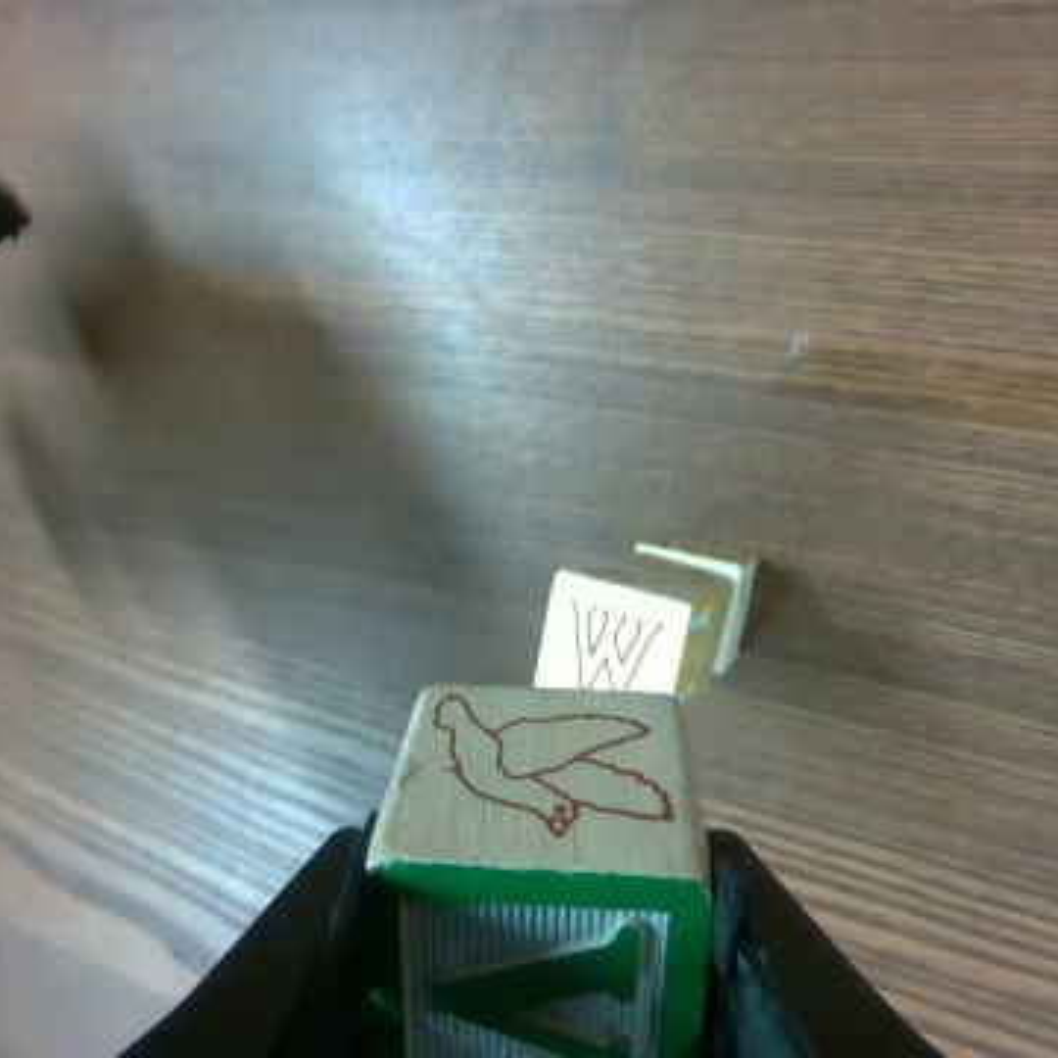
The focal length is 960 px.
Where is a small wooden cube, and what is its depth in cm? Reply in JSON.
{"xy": [539, 865], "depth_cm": 8.0}
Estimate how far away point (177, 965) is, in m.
0.37
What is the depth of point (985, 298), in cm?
25.0
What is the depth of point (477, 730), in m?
0.10
